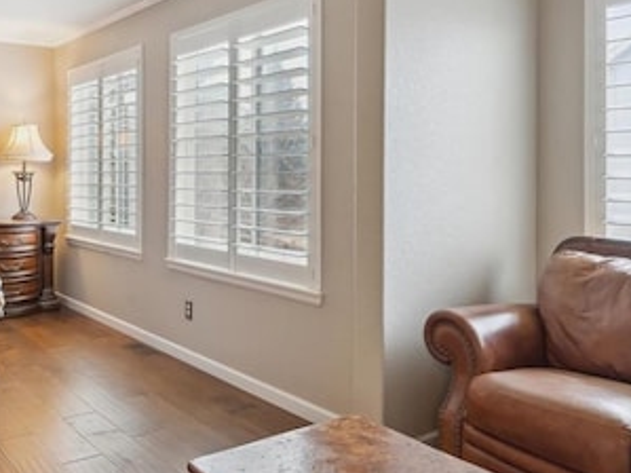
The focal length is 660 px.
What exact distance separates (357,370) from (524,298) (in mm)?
1110

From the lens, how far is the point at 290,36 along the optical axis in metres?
3.45

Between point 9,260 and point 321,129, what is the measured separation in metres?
3.47

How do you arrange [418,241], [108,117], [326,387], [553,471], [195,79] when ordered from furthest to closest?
[108,117] > [195,79] > [326,387] > [418,241] > [553,471]

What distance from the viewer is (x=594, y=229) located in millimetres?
3275

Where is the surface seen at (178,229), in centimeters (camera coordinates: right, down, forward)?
(-93, -5, 435)

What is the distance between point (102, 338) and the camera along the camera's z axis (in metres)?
4.85

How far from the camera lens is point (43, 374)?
4012 millimetres

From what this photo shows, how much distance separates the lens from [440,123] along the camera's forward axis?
291 centimetres

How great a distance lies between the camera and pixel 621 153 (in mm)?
3144

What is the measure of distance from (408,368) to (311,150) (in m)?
1.18

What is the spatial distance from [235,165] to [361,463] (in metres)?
2.34

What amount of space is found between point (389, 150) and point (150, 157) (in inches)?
96.2

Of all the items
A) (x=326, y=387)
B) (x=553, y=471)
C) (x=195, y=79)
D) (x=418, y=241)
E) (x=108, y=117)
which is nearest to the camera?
(x=553, y=471)

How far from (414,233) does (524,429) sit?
0.85 metres

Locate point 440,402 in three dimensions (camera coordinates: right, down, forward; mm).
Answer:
(536, 722, 3102)

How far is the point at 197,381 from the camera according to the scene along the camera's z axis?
3.98 m

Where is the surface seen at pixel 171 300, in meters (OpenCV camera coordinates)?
(-0.99, 0.43, 4.47)

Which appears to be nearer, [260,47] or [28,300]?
[260,47]

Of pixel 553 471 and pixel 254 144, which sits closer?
pixel 553 471

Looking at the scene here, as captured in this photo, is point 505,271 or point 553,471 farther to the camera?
point 505,271

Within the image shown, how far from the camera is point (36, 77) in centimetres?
599

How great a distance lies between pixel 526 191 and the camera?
11.3 ft
